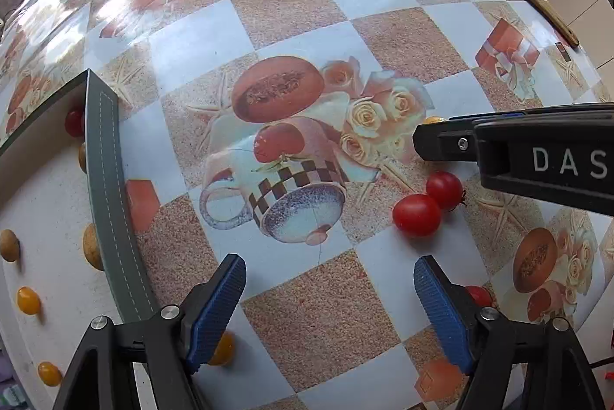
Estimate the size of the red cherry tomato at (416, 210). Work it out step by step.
True span ≈ 2.0 cm
Endpoints: (416, 194), (416, 236)
Span in pixels = 236 - 194 = 42 px
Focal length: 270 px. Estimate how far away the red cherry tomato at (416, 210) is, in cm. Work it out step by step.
Distance = focal length · true span / span in pixels = 270 · 2.0 / 42 = 12.9 cm
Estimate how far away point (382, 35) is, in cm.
15.8
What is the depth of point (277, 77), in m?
0.145
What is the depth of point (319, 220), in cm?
13.5
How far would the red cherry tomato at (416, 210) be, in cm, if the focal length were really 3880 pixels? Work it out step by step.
Distance = focal length · true span / span in pixels = 3880 · 2.0 / 42 = 184.8 cm
